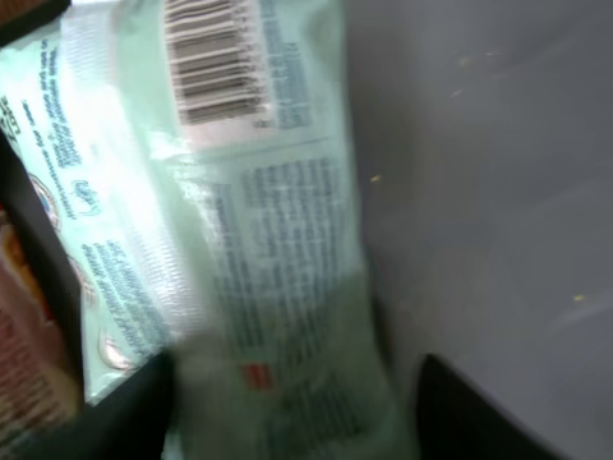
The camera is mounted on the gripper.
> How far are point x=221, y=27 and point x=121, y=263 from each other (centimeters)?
That's roughly 4.7 cm.
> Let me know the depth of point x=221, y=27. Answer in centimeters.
Somewhere near 7.1 cm.
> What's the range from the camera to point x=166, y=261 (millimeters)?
The depth is 76 mm.
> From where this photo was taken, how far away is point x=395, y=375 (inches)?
4.6 in, roughly.
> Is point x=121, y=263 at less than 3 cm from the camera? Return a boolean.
false
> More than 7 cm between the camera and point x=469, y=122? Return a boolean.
true
